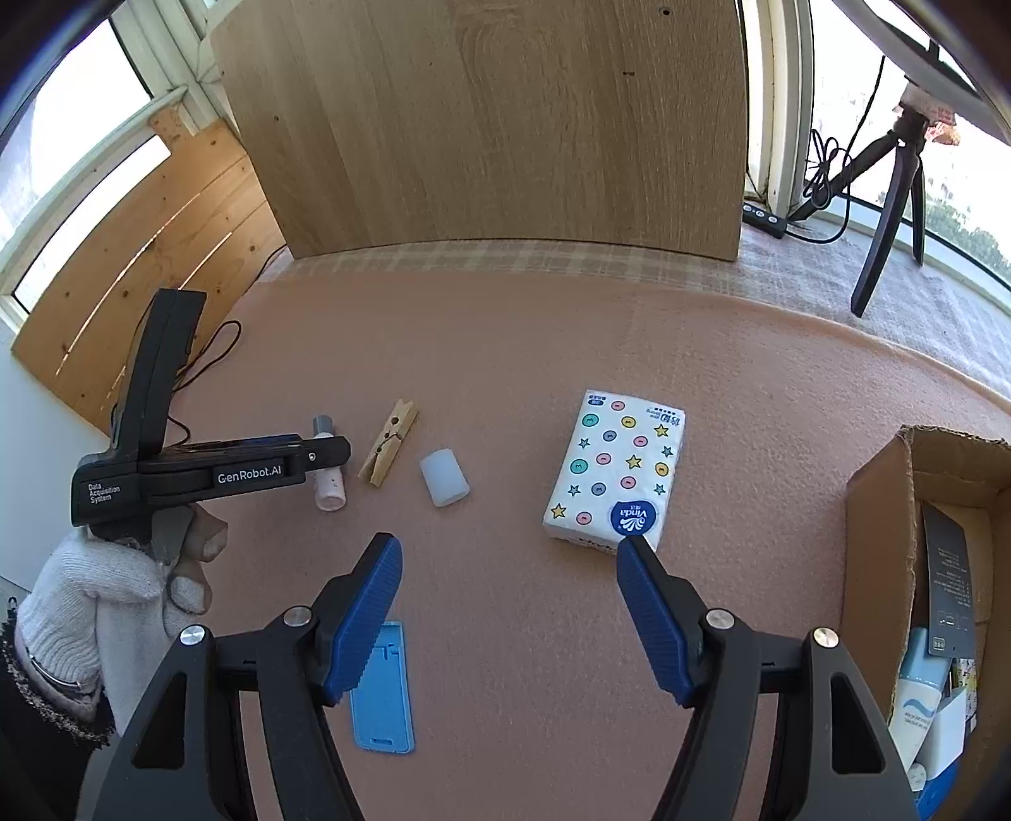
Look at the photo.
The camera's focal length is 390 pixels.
### is the tissue pack over 1 inch wide
yes

### What's the camera's distance to the pink mat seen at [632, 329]?
~9.6 inches

### In the actual world, the blue card seen at [383, 695] is how far from the tissue pack seen at [617, 468]?
~6.7 inches

